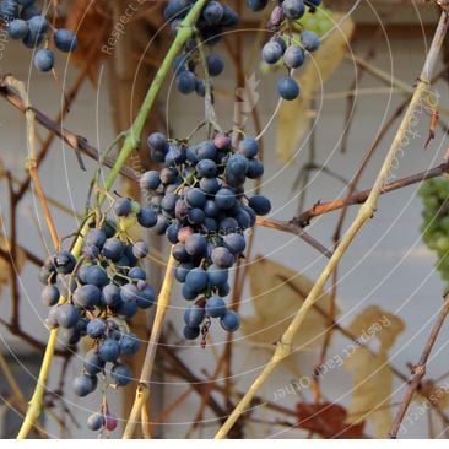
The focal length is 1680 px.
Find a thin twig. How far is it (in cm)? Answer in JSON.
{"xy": [351, 231], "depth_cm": 112.9}
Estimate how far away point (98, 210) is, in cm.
110.2
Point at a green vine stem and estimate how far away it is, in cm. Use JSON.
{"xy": [119, 163], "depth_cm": 111.1}
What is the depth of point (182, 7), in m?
1.151
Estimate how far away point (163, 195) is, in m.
1.105
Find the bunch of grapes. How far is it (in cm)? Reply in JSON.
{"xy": [203, 218], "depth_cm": 108.5}
